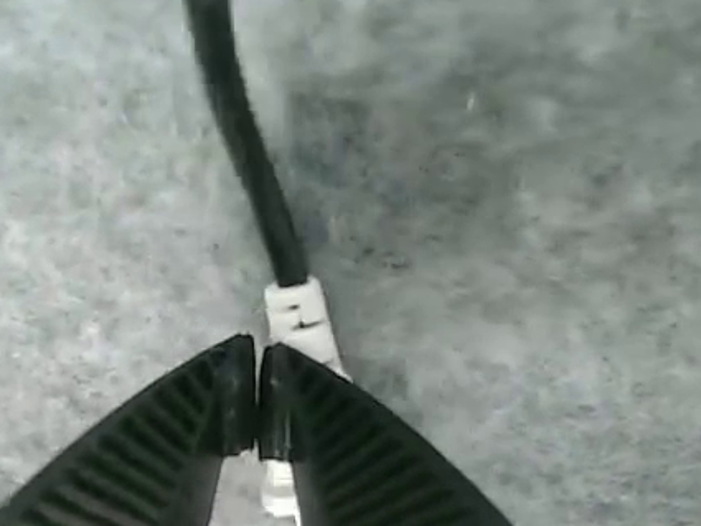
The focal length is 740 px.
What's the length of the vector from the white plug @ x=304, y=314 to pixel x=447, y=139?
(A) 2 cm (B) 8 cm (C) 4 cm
C
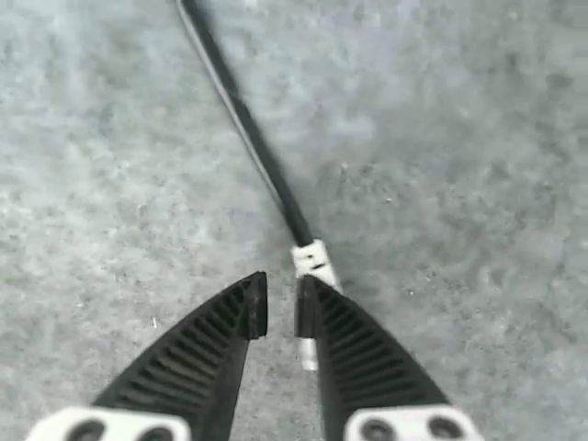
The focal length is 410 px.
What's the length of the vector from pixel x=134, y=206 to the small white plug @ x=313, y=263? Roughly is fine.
6 cm.
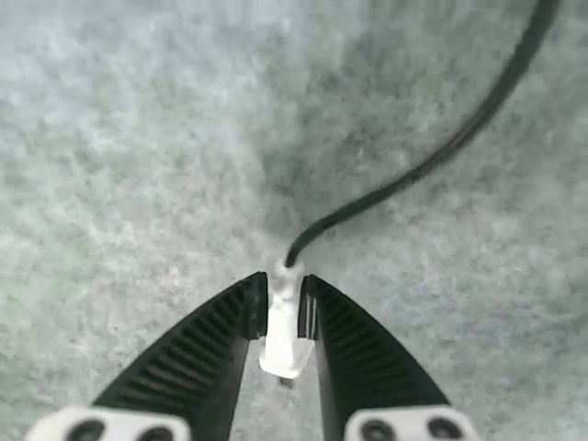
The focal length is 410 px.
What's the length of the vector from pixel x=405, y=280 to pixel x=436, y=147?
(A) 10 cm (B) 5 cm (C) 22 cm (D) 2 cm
B
